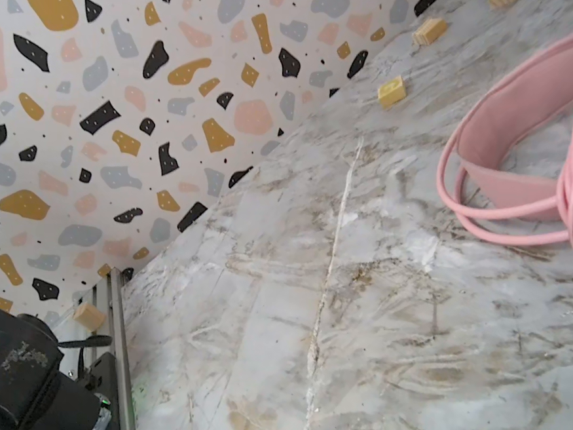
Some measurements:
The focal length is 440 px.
Which has the larger distance to the camera, point x=427, y=327 or point x=215, y=16?
=> point x=215, y=16
what depth is point x=372, y=417 at
[cm] Round it. Number only.
=> 27
Measure point x=215, y=16 to point x=427, y=327, straight line. [cm] Round it. Number only.
=> 53
From the camera, how far is point x=108, y=45 in cm? Round it. Number only.
=> 62
